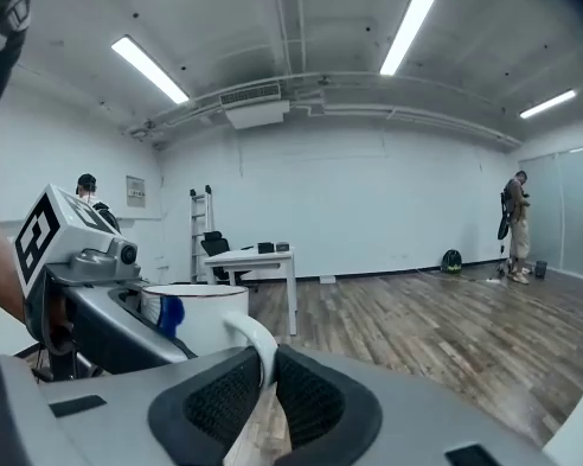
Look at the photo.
Question: What's the distance from my viewpoint to point 391,157? A rough figure will do. Tell me briefly.
Answer: Approximately 3.0 m.

Question: What's the distance from my viewpoint to point 354,276? A rough figure will do. Tell me briefly.
Answer: Approximately 3.1 m.

Question: What's the distance from my viewpoint to point 160,112? A rough figure will do. Tell me briefly.
Answer: Approximately 2.2 m.

Question: What's the distance from my viewpoint to point 113,204? A rough figure will do. Tell me briefly.
Answer: Approximately 2.1 m.

Question: What's the distance from my viewpoint to point 315,128? A rough figure will do. Tell me briefly.
Answer: Approximately 3.1 m.

Question: What's the distance from my viewpoint to point 281,106? A rough figure will do. Tell me briefly.
Answer: Approximately 2.5 m.

Question: Estimate depth: point 148,153. A rough figure will do. Tell me briefly.
Answer: Its depth is about 2.9 m.

Question: Now find how far point 113,204 is from point 354,276. A rough figure will do. Tell me briefly.
Answer: That's roughly 4.3 m.

